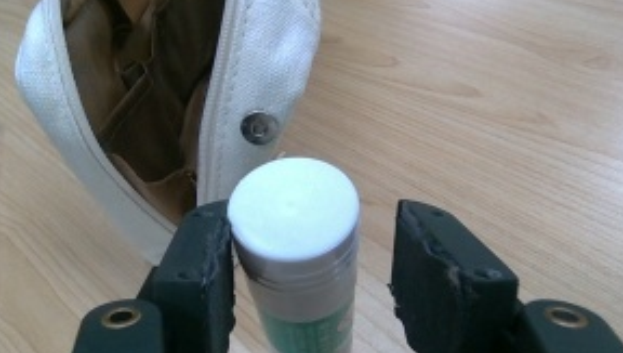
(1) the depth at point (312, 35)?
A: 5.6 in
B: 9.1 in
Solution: A
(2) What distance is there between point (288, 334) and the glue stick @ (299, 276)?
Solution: 0.9 in
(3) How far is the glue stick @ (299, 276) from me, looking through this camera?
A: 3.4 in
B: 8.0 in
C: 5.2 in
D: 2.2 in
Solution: A
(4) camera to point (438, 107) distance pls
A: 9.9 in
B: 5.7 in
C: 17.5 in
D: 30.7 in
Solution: A
